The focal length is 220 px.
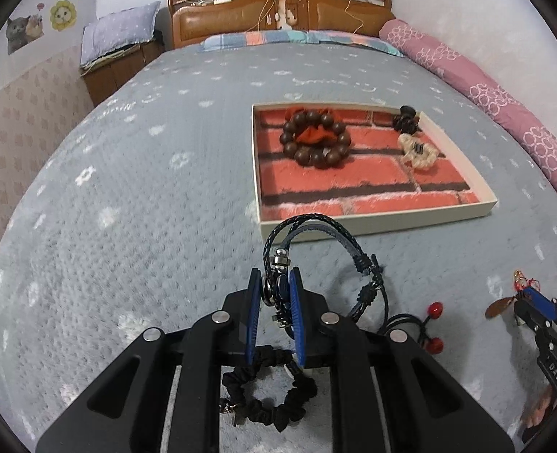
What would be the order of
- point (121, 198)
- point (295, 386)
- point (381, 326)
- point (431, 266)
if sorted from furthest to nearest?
1. point (121, 198)
2. point (431, 266)
3. point (381, 326)
4. point (295, 386)

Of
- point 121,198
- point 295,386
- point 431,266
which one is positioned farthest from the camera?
point 121,198

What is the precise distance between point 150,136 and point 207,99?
16.7cm

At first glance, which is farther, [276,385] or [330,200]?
[330,200]

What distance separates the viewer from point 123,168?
0.932ft

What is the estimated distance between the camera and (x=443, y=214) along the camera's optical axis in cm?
20.0

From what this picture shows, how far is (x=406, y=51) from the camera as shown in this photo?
3.065 ft

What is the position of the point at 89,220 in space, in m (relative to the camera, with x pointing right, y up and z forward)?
(-0.253, 0.006, 0.222)

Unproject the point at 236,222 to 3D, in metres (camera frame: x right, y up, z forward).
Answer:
(-0.042, 0.004, 0.223)

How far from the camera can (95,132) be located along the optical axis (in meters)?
0.394

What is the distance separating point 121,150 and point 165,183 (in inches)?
6.71

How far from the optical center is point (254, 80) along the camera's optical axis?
50.3cm

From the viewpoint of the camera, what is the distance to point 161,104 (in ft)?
1.421

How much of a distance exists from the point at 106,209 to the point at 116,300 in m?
0.137

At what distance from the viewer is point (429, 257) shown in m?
0.195

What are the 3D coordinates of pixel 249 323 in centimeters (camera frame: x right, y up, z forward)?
(-1.1, -3.6, 7.8)

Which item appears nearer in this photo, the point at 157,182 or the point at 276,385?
the point at 276,385

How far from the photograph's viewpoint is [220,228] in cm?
21.8

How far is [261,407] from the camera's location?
11.8cm

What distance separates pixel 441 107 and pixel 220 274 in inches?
27.96

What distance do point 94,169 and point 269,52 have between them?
0.875 metres

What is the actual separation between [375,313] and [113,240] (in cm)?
27.9

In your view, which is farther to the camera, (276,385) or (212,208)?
(212,208)
